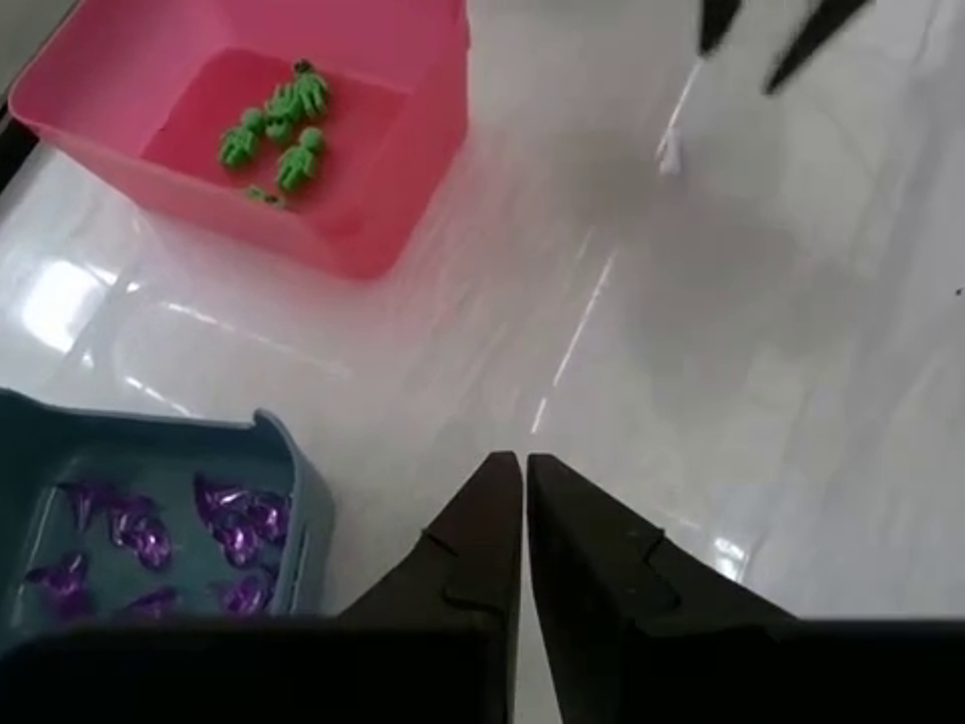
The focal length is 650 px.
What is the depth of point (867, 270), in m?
0.270
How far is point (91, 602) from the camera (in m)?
0.268
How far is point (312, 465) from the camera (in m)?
0.280
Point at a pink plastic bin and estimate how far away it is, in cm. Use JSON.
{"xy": [151, 69], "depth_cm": 34.6}
